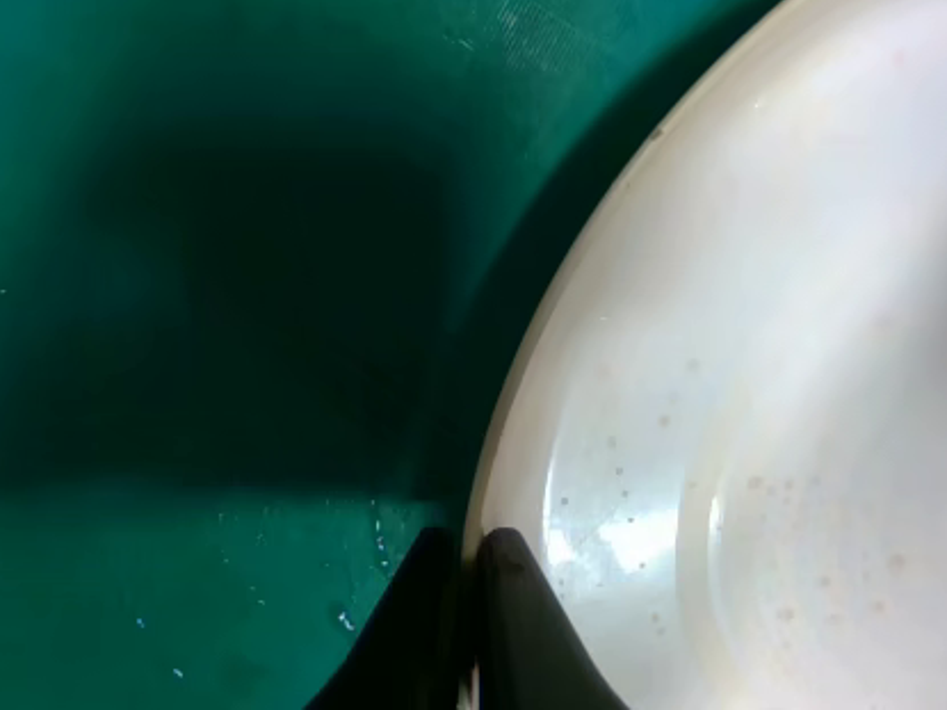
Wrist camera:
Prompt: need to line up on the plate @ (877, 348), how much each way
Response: Move 6.1cm right and 1.9cm up to align with the plate @ (877, 348).

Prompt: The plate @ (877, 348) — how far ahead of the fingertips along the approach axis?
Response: Around 2.3cm to go.

